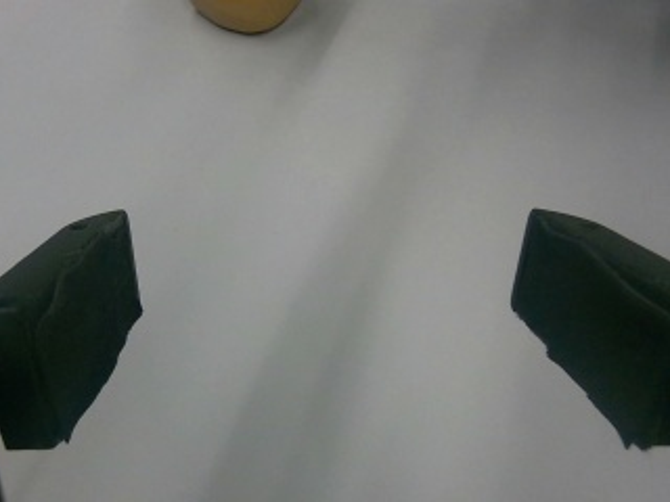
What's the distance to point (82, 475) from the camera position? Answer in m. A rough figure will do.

The camera is 0.16 meters from point (82, 475).

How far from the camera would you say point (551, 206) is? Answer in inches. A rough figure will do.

It's roughly 10 inches from the lens.

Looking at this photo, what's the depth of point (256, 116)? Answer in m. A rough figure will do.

I'd estimate 0.26 meters.

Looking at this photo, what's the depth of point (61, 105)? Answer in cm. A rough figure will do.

24 centimeters or so.

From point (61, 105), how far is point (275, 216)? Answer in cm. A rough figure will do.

I'd say 14 centimeters.

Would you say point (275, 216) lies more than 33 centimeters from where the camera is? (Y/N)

N.

